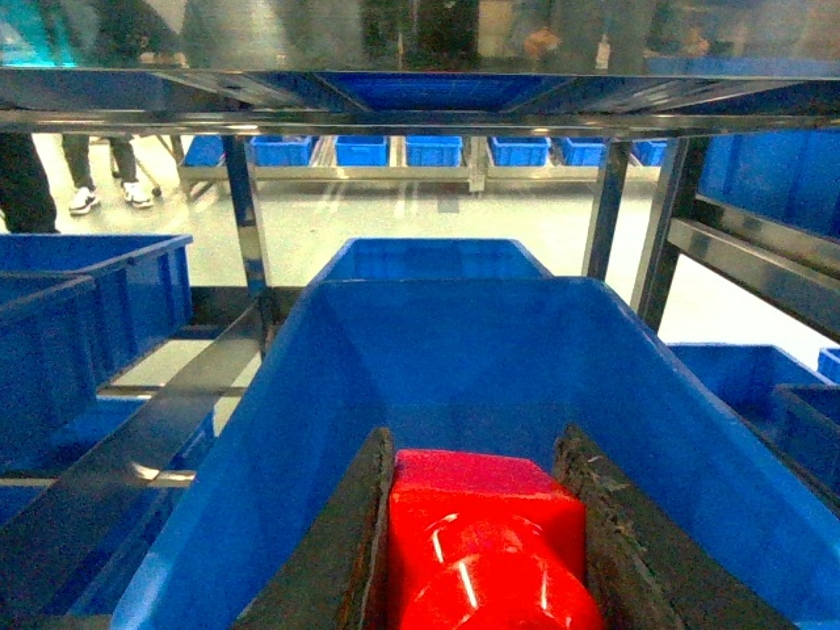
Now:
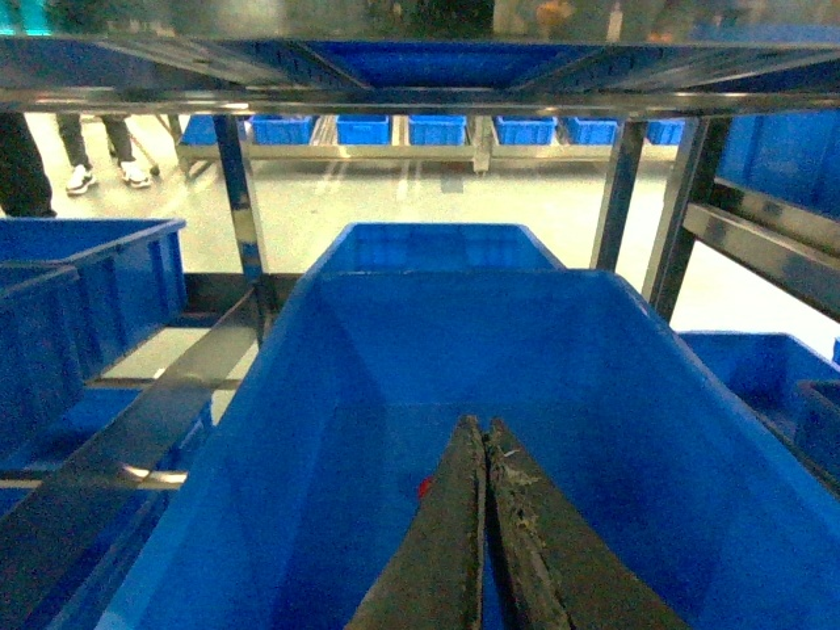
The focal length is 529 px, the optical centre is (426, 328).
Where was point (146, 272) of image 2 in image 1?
[155, 284]
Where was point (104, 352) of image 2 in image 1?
[115, 360]
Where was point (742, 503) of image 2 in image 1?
[710, 479]
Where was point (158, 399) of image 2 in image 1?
[165, 405]
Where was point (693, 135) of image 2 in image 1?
[674, 155]
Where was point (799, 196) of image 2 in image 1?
[776, 211]
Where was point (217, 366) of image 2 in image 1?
[221, 375]
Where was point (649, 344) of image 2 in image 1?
[632, 347]
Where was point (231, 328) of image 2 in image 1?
[235, 339]
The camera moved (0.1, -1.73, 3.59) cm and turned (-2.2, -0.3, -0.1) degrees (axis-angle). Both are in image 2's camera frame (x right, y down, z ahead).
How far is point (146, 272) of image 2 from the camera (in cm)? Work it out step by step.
In image 1: (155, 284)
Lens distortion: small
Without the rotation = (155, 284) rotated by (2.2, 0.3, 0.1) degrees = (158, 263)
Parallax in x = 158 - 146 = 12 px
Pixels from centre = 158 - 426 = -268 px
Depth = (focal length * move right - pixels from centre * move ahead) / parallax = (529 * 0.1 - (-268) * 3.59) / 12 = (52.9 - (-962.12)) / 12 = 1015.02 / 12 = 84.6 cm
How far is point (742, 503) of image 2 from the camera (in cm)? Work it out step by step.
In image 1: (710, 479)
Lens distortion: small
Without the rotation = (710, 479) rotated by (2.2, 0.3, 0.1) degrees = (710, 458)
Parallax in y = 458 - 503 = -45 px
Pixels from centre = 458 - 328 = 130 px
Depth = (focal length * move down - pixels from centre * move ahead) / parallax = (529 * (-1.73) - 130 * 3.59) / (-45) = (-915.17 - 466.7) / (-45) = -1381.87 / (-45) = 30.7 cm
